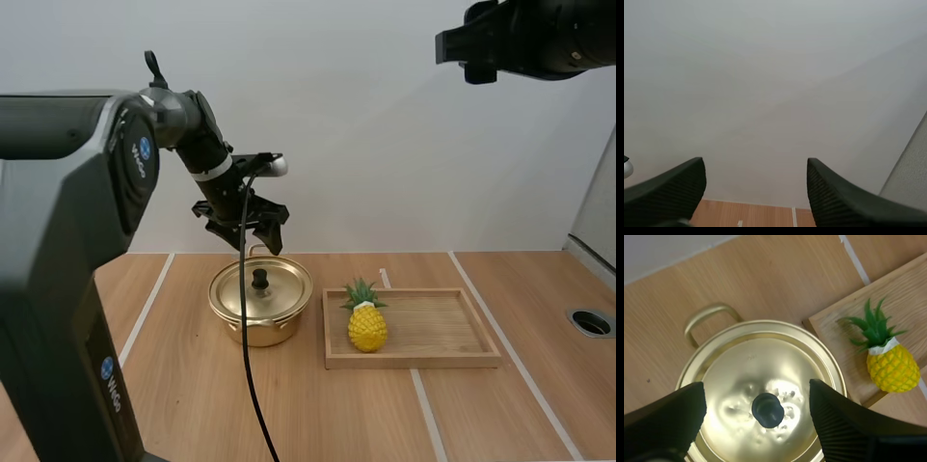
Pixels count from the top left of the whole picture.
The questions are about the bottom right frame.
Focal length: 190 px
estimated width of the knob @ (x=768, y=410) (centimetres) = 3
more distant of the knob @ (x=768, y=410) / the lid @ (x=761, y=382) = lid
